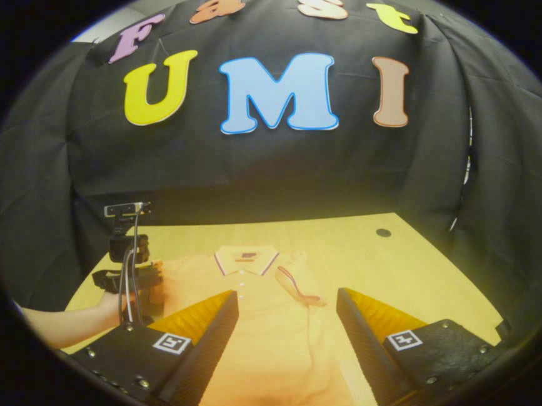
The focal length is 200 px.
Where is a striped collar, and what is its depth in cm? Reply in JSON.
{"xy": [250, 258], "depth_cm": 52.7}
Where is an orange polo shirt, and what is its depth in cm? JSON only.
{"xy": [286, 349], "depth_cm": 27.4}
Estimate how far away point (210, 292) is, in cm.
39.6
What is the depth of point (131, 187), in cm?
58.1
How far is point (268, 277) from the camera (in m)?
0.457
